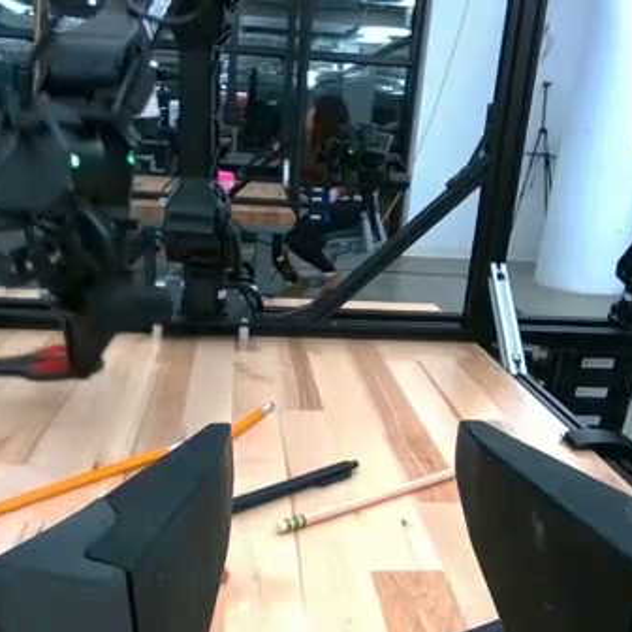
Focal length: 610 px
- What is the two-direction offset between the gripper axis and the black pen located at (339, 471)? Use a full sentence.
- To center the black pen located at (339, 471) on the tool axis, the gripper moves 2.3 centimetres to the right and 19.9 centimetres down.
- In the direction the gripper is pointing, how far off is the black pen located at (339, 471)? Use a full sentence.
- In the pointing direction, the distance still to close between the jaws and the black pen located at (339, 471) is 31.6 centimetres.
